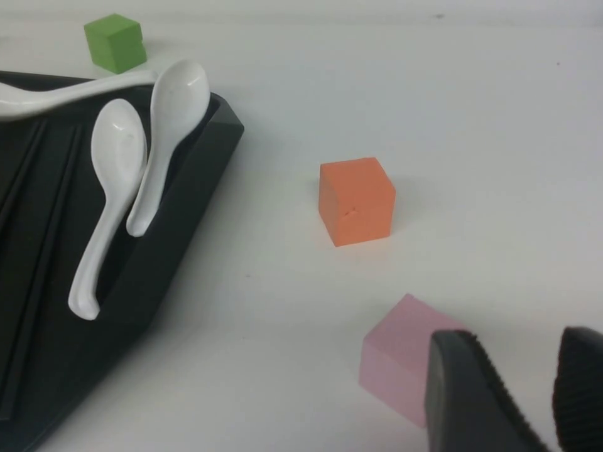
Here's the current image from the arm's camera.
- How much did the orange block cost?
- I can't tell the block's price from a photo.
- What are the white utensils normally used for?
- They are spoons, normally used for eating, stirring or scooping food.
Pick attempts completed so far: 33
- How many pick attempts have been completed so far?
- 33 pick attempts
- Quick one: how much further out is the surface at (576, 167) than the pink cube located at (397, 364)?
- 15.6 cm.
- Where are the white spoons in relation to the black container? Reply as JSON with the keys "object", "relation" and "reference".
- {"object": "white spoons", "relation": "in", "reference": "black container"}
